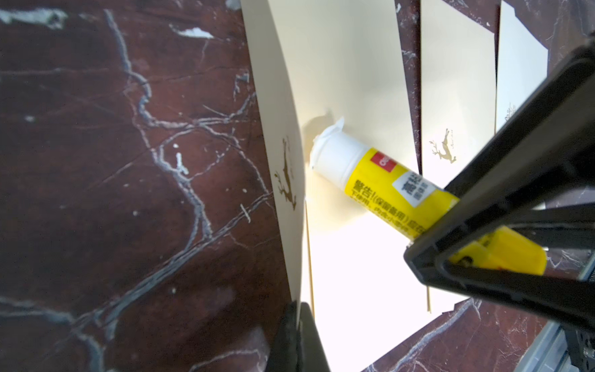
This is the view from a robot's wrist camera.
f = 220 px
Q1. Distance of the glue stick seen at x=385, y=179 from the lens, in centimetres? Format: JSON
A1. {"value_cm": 9.7}

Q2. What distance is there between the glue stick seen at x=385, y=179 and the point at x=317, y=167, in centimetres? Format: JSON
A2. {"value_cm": 3.4}

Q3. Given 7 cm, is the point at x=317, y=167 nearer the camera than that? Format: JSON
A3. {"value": false}

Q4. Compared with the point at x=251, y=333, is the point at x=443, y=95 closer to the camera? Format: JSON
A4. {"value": false}

